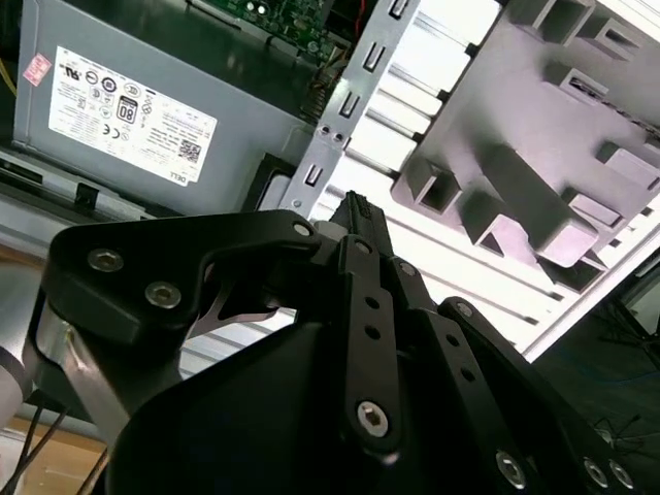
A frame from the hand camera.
Question: depth from camera for the point at column 368, row 42
Tell me briefly.
Answer: Roughly 0.167 metres.

Question: depth from camera for the point at column 98, row 118
Tell me briefly.
Answer: Roughly 0.202 metres.

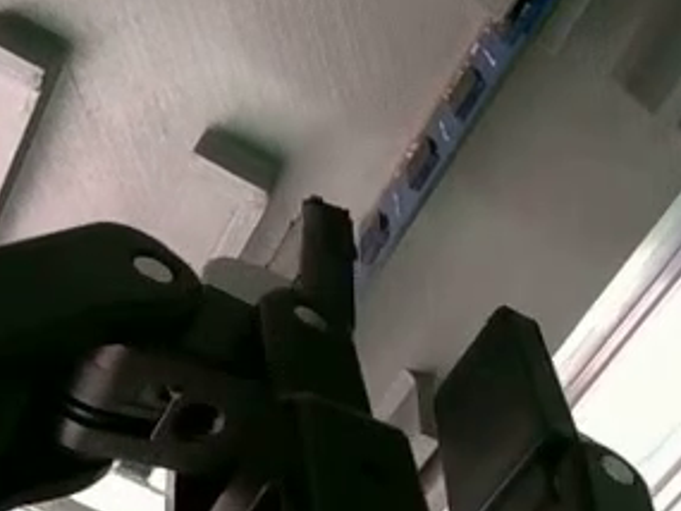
Question: depth from camera for the point at column 345, row 239
Tell me briefly.
Answer: Roughly 0.144 metres.

Question: depth from camera for the point at column 589, row 414
Tell me briefly.
Answer: Roughly 0.223 metres.

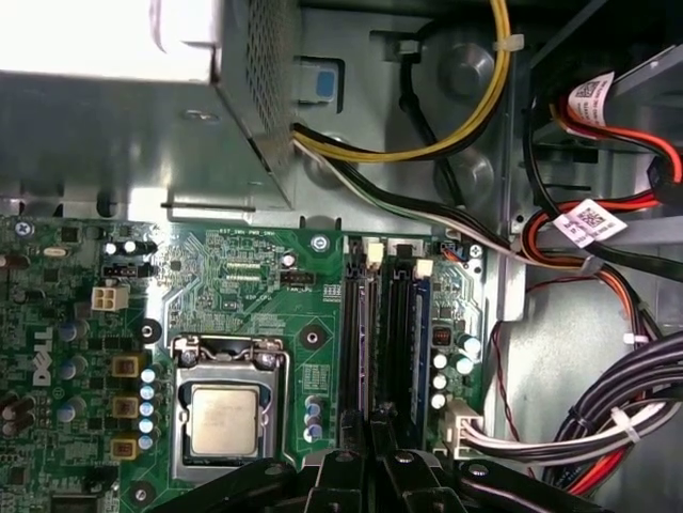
Question: depth from camera for the point at column 180, row 104
Tell me briefly.
Answer: Roughly 0.060 metres.

Question: depth from camera for the point at column 580, row 487
Tell me briefly.
Answer: Roughly 0.149 metres.

